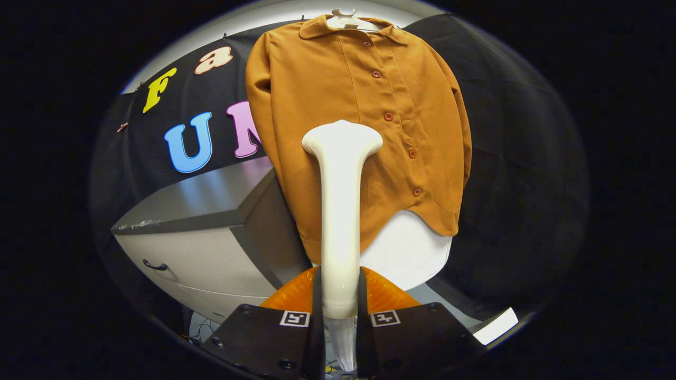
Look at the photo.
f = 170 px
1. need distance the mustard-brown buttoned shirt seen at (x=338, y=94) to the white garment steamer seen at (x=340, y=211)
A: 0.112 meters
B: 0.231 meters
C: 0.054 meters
B
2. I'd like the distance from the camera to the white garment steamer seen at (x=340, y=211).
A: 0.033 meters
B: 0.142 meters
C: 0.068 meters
B
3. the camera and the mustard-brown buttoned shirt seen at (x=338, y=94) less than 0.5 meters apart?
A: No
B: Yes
B
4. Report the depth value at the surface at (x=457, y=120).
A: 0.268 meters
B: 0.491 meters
A
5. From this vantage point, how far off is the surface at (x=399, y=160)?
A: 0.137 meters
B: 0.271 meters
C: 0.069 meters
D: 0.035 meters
B
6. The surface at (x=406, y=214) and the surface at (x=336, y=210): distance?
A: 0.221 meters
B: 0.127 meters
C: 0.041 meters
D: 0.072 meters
A
